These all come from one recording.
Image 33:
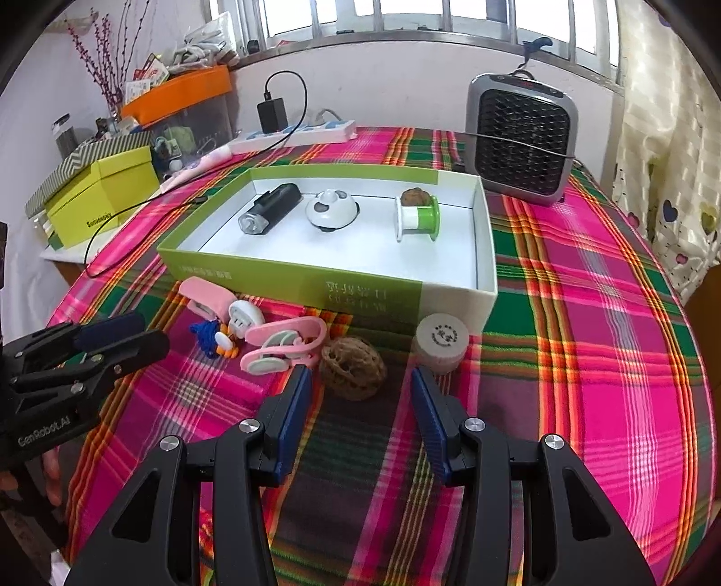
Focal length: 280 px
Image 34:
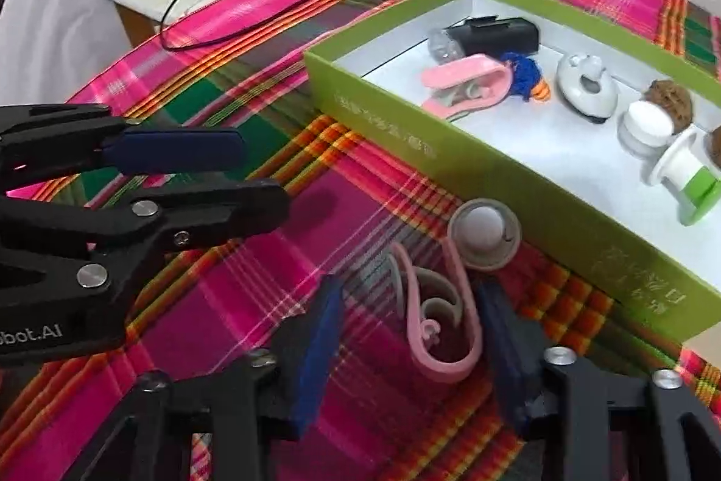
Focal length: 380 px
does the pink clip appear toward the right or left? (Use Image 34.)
Right.
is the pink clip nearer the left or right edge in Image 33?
Left.
